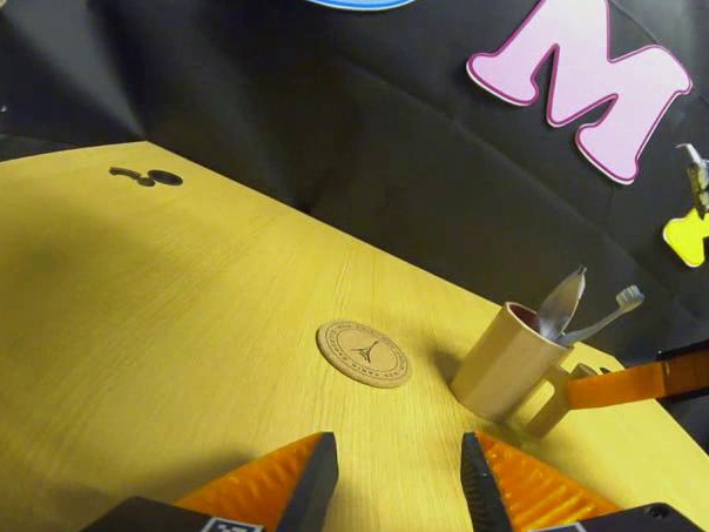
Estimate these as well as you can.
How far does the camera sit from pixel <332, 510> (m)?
0.155m
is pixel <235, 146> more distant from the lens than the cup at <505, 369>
Yes
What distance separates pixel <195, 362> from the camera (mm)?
219mm
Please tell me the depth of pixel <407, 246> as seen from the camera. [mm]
627mm
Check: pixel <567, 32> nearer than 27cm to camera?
No
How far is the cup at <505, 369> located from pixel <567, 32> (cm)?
54.7cm
